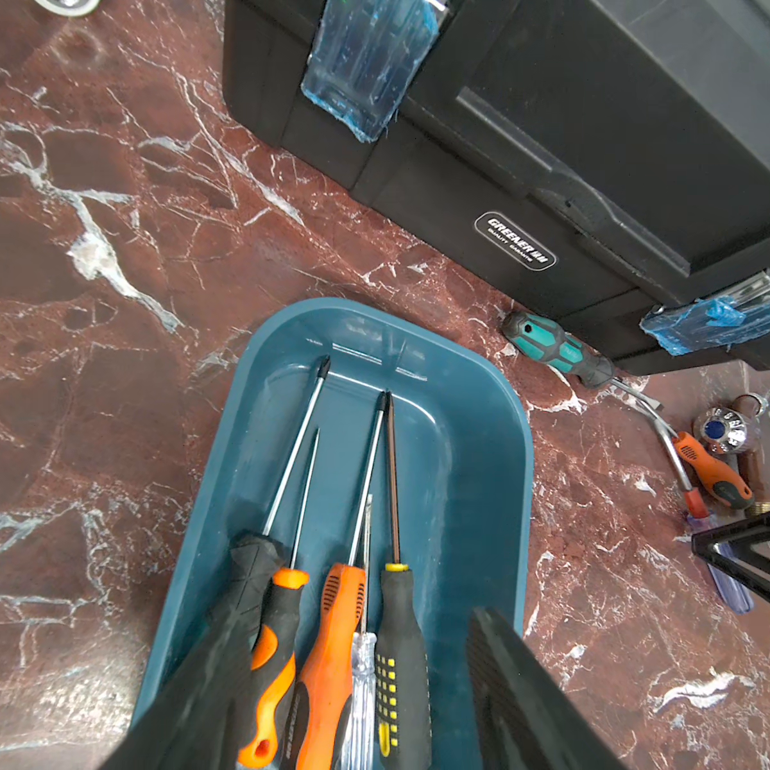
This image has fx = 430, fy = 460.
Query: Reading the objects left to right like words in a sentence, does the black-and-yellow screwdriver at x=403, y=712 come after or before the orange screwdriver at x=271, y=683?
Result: after
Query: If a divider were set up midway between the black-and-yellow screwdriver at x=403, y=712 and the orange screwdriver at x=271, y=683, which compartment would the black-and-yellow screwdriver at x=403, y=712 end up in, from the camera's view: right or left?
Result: right
